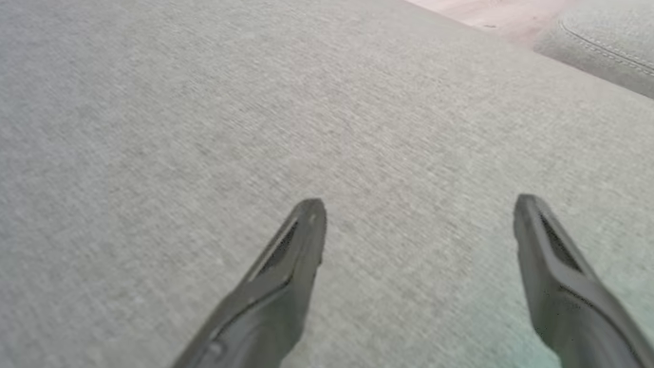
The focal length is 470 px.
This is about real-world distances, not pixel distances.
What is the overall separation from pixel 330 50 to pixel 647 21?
0.35 metres

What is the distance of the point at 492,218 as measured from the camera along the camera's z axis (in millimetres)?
135

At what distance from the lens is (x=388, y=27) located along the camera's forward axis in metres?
0.26

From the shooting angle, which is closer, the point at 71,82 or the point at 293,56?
the point at 71,82

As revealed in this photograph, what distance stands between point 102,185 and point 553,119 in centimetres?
16.8

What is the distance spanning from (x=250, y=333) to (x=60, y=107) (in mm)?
140

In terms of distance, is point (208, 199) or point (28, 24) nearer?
point (208, 199)

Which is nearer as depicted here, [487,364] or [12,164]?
[487,364]

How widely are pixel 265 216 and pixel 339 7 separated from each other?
189mm

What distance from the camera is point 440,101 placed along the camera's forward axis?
191 mm

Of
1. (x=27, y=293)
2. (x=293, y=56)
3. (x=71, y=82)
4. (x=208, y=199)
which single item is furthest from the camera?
(x=293, y=56)

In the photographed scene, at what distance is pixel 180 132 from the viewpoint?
16.9 cm

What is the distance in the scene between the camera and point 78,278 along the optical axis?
0.12 metres

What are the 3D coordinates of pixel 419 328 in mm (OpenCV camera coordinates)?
(21, 34, 108)

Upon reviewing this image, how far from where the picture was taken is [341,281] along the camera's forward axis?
0.12m

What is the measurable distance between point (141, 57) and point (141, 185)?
0.09 m

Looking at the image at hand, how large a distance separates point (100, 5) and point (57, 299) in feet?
0.62

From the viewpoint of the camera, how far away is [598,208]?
0.14 m

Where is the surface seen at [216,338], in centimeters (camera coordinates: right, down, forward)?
(-1.6, 2.3, 7.5)

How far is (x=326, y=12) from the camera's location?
271 millimetres

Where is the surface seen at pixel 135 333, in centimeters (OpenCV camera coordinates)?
(-4.1, 3.3, 11.2)

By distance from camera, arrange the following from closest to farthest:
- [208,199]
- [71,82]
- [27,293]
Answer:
[27,293] → [208,199] → [71,82]

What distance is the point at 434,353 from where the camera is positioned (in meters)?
0.10
